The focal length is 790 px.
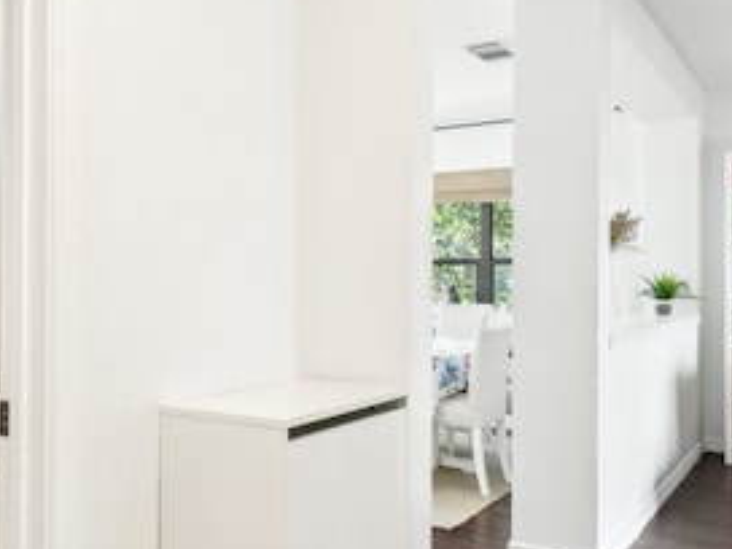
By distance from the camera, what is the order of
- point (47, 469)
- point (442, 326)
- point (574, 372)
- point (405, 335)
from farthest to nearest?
point (442, 326), point (574, 372), point (405, 335), point (47, 469)

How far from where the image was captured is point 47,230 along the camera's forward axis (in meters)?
1.30

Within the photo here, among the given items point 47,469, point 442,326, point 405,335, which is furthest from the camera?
point 442,326

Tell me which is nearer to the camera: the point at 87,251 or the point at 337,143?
the point at 87,251

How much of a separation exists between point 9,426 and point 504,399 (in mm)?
3784

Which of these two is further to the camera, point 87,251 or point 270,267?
point 270,267

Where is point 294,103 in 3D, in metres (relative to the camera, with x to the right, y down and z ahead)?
(-0.19, -0.43, 1.98)

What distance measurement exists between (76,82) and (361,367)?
0.93 metres

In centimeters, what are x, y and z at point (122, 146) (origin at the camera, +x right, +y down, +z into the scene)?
(-47, -24, 145)

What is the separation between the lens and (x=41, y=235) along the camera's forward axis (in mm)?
1298

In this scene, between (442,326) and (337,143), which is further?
(442,326)

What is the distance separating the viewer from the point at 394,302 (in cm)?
187

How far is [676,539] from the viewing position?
3884 mm

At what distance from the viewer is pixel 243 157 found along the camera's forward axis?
5.86 feet

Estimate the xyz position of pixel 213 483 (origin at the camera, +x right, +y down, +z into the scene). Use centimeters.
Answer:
(-29, 39, 146)

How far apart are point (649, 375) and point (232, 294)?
124 inches

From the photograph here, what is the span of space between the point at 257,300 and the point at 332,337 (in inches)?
8.7

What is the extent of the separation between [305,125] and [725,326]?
444cm

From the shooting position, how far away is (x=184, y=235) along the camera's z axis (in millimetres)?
1599

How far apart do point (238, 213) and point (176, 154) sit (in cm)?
24

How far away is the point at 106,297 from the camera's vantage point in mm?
1409

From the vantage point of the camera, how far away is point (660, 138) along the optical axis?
18.9 feet

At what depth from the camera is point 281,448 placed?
1.39m
